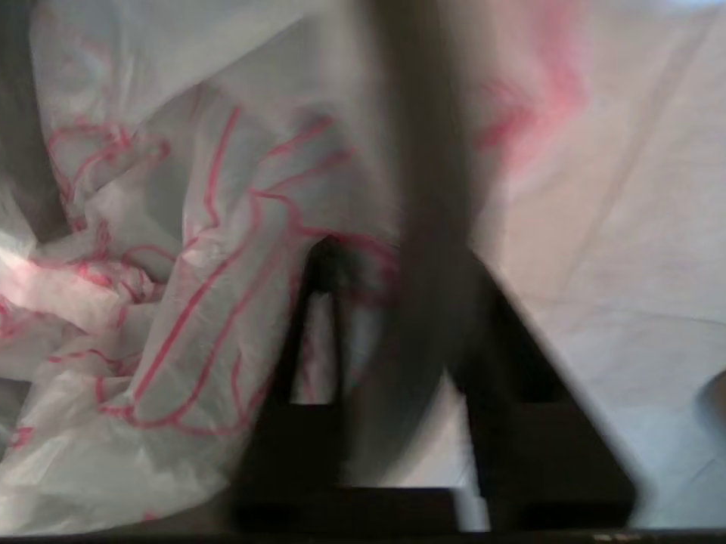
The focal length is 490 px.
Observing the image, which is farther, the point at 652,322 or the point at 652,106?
the point at 652,322

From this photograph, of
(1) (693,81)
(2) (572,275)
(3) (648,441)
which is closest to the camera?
(1) (693,81)

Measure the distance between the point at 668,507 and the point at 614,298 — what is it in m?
0.392

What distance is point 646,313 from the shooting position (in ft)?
1.486

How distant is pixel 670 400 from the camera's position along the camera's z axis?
1.730ft

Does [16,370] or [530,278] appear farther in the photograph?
[530,278]

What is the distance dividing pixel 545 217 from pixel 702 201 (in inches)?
4.68

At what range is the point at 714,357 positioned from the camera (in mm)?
488

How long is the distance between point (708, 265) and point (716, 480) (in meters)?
0.348

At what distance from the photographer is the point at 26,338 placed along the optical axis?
0.176 meters

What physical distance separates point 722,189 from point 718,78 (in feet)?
0.301

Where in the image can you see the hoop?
(426, 151)

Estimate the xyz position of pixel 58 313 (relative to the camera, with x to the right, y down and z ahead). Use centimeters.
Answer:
(-11.6, 1.6, 18.0)

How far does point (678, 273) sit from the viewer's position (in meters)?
0.425

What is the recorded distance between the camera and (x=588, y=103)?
33.5 cm

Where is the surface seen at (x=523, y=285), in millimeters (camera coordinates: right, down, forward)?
(142, 12, 433)

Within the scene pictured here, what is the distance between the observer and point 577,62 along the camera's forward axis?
12.62 inches

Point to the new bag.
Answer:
(169, 301)

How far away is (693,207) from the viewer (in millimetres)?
384
